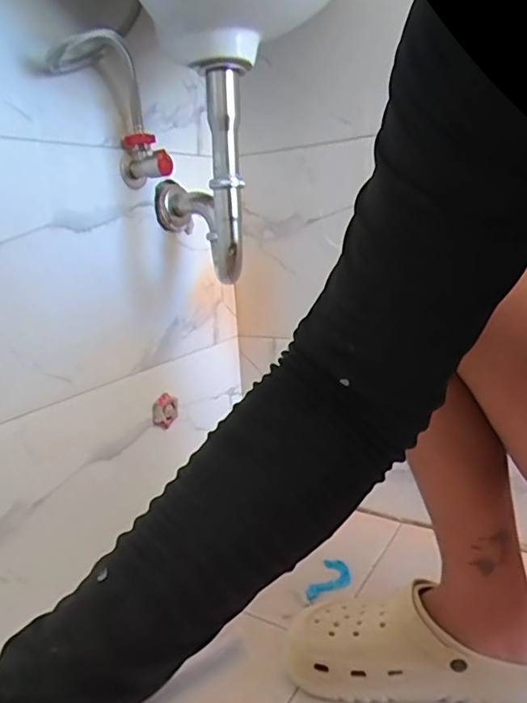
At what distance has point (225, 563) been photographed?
0.954 ft

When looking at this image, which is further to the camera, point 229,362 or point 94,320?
point 229,362

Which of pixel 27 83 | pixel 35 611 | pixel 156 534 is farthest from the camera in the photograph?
pixel 35 611

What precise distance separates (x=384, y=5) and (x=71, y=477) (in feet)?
2.491

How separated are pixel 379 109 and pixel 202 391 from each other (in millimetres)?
501

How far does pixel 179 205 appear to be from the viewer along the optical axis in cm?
76.2

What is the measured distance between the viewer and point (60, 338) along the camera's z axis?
0.663 metres

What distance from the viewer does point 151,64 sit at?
2.166 feet

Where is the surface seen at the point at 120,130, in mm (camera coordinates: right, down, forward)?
(-177, -272, 674)

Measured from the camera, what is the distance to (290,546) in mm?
315

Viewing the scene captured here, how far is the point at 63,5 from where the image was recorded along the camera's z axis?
0.592m

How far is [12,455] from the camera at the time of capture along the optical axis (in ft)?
2.002

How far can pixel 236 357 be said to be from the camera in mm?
943

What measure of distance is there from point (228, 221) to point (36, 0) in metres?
0.280

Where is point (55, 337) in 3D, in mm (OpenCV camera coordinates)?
(-250, -17, 657)

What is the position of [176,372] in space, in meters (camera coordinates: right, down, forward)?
(-0.132, 0.032, 0.829)

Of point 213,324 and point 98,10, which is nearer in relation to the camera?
point 98,10

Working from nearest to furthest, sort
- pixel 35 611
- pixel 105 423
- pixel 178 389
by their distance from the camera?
pixel 35 611 < pixel 105 423 < pixel 178 389

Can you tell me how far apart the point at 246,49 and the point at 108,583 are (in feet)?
1.805

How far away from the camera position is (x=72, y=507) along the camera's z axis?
685 millimetres

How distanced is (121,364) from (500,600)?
523 millimetres

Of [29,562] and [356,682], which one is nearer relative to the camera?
[356,682]

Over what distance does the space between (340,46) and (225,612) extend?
759 millimetres
